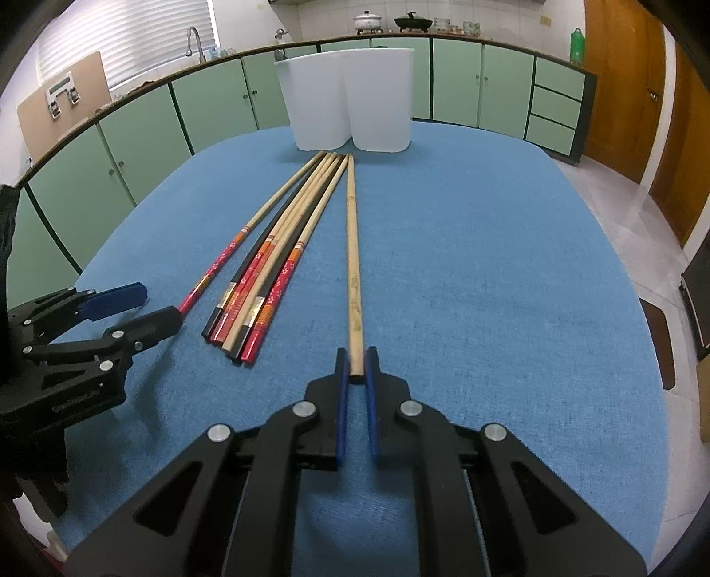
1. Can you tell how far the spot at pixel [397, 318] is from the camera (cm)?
14.2 cm.
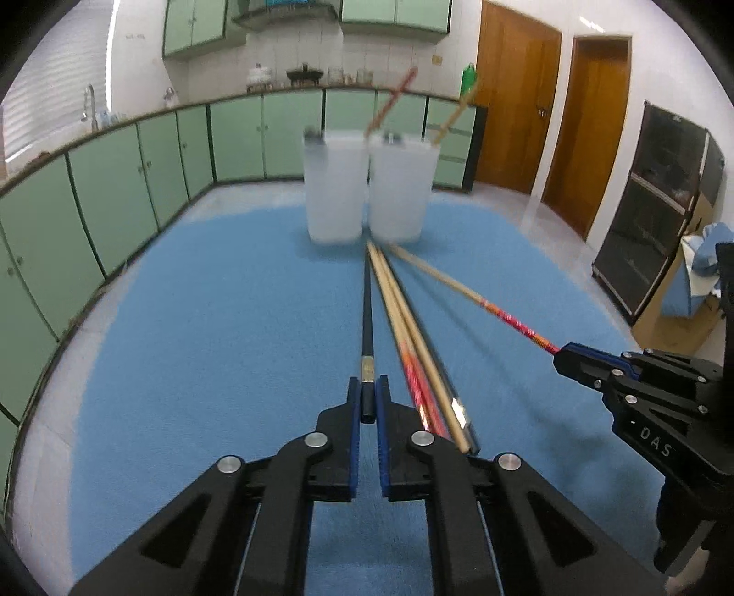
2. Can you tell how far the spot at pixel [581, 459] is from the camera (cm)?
14.4 cm.
